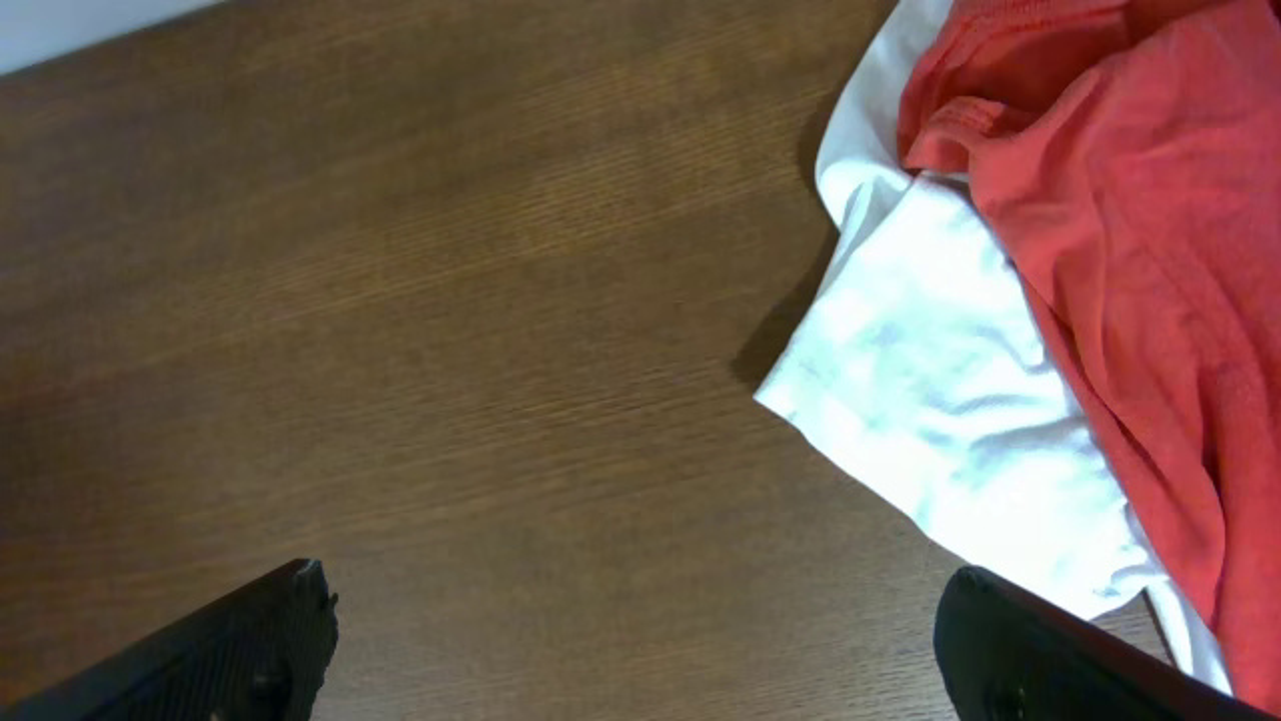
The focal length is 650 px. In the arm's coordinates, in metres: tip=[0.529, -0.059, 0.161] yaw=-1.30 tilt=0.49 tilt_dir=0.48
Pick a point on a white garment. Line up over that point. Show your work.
White garment: at (917, 387)
Where the gripper would land: (680, 467)
Gap right in the picture ~ 0.086 m
Gap up in the picture ~ 0.032 m
Picture right, in the arm's axes = (cos(yaw), sin(yaw)) = (cos(-1.30), sin(-1.30)) = (0.267, -0.964)
Picture up, in the arm's axes = (-sin(yaw), cos(yaw)) = (0.964, 0.267)
Move = gap right * picture right + gap up * picture up = 0.086 * (0.267, -0.964) + 0.032 * (0.964, 0.267) = (0.054, -0.074) m
Goal = tip + move = (0.529, -0.059) + (0.054, -0.074) = (0.583, -0.133) m
Distance to move = sqrt(0.054**2 + (-0.074)**2) = 0.092 m
Lined up before moving (within 0.02 m)? 0.092 >= 0.02, so no
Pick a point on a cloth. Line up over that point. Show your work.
Cloth: at (1117, 161)
Where the gripper would land: (680, 467)
Gap right in the picture ~ 0.141 m
Gap up in the picture ~ 0.105 m
Picture right, in the arm's axes = (cos(yaw), sin(yaw)) = (cos(-1.30), sin(-1.30)) = (0.267, -0.964)
Picture up, in the arm's axes = (-sin(yaw), cos(yaw)) = (0.964, 0.267)
Move = gap right * picture right + gap up * picture up = 0.141 * (0.267, -0.964) + 0.105 * (0.964, 0.267) = (0.139, -0.108) m
Goal = tip + move = (0.529, -0.059) + (0.139, -0.108) = (0.668, -0.167) m
Distance to move = sqrt(0.139**2 + (-0.108)**2) = 0.176 m
Lined up before moving (within 0.02 m)? 0.176 >= 0.02, so no
